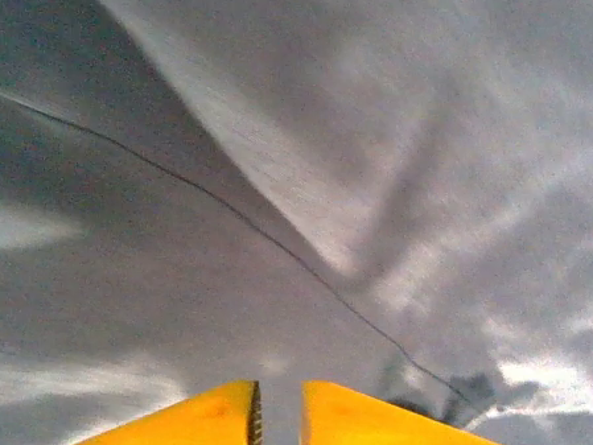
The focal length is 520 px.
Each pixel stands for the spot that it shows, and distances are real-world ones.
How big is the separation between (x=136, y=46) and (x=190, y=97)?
0.014 meters

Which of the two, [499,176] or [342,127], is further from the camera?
[499,176]

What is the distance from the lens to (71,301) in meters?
0.117

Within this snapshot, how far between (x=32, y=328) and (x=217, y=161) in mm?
58

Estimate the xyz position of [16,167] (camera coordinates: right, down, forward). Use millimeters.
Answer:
(-54, -11, 97)

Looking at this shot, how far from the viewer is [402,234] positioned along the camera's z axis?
143mm

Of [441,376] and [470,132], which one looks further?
[441,376]

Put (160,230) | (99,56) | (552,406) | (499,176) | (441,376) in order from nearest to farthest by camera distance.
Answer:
1. (99,56)
2. (160,230)
3. (499,176)
4. (441,376)
5. (552,406)

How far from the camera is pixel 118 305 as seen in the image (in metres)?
0.122

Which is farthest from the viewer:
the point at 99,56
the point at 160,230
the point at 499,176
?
the point at 499,176

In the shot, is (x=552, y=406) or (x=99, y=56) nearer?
(x=99, y=56)

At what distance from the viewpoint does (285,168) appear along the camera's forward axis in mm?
119

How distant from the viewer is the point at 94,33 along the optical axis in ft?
0.296

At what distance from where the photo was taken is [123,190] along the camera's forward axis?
107 mm

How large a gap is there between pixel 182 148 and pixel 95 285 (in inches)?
1.52

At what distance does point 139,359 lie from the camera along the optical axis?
0.133 meters

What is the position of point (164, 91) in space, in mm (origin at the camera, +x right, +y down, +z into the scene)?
(-26, -26, 100)

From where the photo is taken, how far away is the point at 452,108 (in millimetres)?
127

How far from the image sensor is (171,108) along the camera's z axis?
0.336 feet

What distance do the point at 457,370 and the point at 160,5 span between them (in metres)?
0.154

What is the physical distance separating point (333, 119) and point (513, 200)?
66 mm

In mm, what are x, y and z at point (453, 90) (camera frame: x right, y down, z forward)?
(37, -31, 125)

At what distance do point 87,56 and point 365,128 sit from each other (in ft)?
0.203
